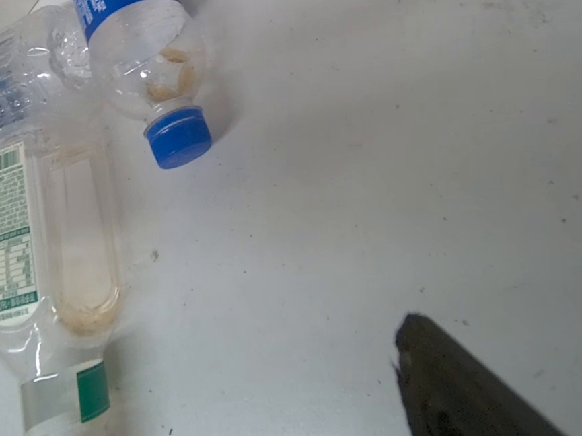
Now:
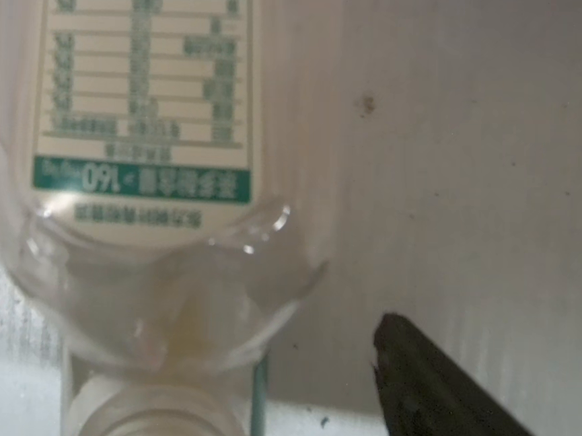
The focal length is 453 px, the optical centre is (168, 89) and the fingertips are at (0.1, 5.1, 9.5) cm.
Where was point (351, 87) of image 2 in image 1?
[145, 247]
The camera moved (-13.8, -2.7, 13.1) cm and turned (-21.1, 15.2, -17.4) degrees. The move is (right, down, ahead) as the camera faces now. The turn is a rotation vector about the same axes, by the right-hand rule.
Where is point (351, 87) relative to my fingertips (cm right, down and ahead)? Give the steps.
In image 1: (145, 247)
Lens distortion: small
Corrected for the turn = (145, 247) rotated by (21.1, -15.2, 17.4) degrees = (3, 47)
Disparity in x = 3 - 351 = -348 px
Pixels from centre = 3 - 168 = -165 px
Depth = (focal length * move right - pixels from centre * move ahead) / disparity = (453 * (-13.8) - (-165) * 13.1) / (-348) = (-6251.4 - (-2161.5)) / (-348) = -4089.9 / (-348) = 11.8 cm
Right of the camera = (x - centre x) * depth / focal length = (351 - 168) * 11.8 / 453 = 4.8 cm
Down from the camera = (y - centre y) * depth / focal length = (87 - 89) * 11.8 / 453 = -0.1 cm
Offset = (right, down, depth) - fingertips = (4.8, -0.1, 11.8) - (0.1, 5.1, 9.5) = (4.7, -5.2, 2.3) cm
Between the fingers? no
